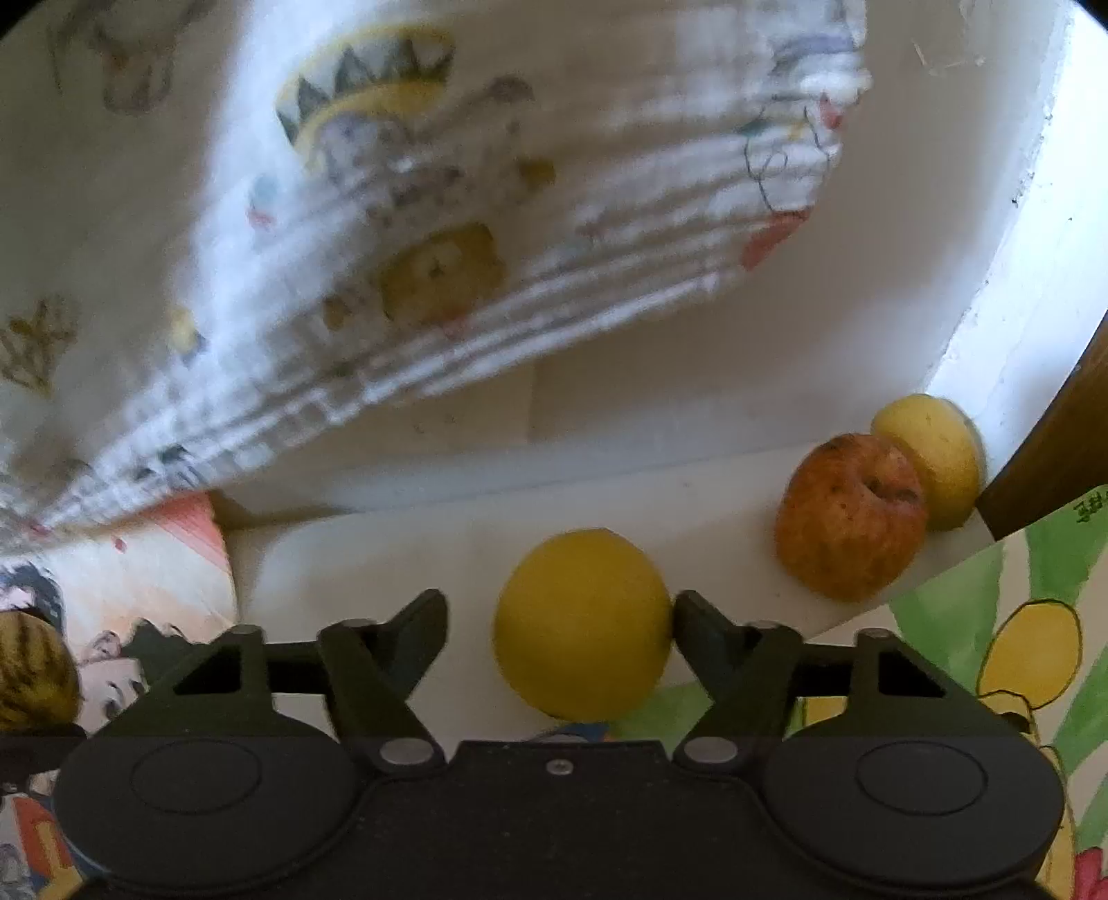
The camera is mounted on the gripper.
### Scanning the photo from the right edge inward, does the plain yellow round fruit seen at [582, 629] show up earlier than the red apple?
no

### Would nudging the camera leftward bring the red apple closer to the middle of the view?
no

